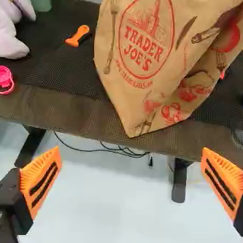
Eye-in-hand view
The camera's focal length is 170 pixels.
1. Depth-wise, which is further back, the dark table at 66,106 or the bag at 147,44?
dark table
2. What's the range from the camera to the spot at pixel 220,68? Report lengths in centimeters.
26
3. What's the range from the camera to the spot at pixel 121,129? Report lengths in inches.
17
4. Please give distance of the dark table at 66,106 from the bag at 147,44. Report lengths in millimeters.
254
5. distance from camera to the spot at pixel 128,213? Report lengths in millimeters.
909
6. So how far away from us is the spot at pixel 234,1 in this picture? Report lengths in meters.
0.18
